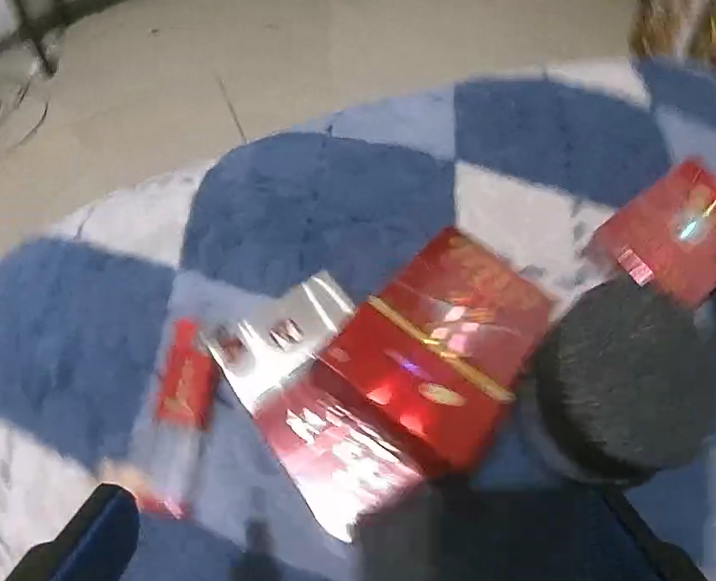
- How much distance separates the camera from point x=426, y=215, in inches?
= 9.4
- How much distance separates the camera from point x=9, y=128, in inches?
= 42.5
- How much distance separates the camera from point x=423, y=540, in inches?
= 6.9
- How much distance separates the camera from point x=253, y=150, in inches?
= 10.4
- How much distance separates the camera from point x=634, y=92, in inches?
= 11.3
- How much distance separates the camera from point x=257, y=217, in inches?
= 9.6
